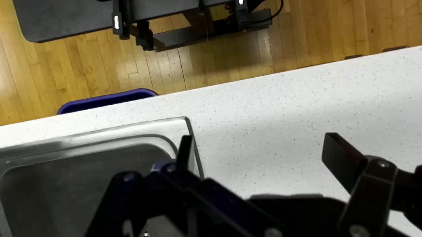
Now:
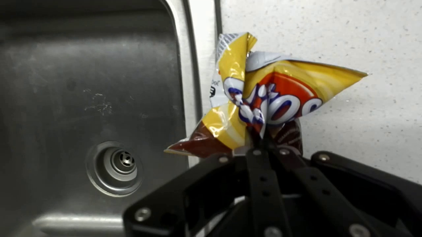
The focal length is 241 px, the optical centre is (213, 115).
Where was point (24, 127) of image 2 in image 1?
[67, 224]
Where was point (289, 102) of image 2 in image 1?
out of view
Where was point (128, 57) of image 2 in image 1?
[139, 166]
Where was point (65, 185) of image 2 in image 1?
out of view
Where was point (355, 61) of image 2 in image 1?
[285, 174]
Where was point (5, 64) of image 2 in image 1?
[51, 182]
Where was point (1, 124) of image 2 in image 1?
[52, 228]
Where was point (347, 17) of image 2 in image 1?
[274, 151]
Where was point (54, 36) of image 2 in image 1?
[85, 158]
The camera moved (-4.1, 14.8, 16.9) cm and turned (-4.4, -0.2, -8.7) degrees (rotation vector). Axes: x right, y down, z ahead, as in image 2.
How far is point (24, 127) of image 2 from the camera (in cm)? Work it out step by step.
Same point in image 1: (67, 224)
Lens distortion: small
With the camera's turn undone = (67, 224) rotated by (4.4, 0.2, 8.7) degrees = (59, 180)
Shift in y = 180 - 127 = 53 px
Pixels from centre = 180 - 115 = 65 px
Depth = (focal length * move down - pixels from centre * move ahead) / shift = (241 * 14.8 - 65 * 16.9) / 53 = (3566.8 - 1098.5) / 53 = 2468.3 / 53 = 46.6 cm
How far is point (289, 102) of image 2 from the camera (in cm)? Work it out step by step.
Same point in image 1: out of view, so can't triangulate
Estimated depth ~ 15.1 cm
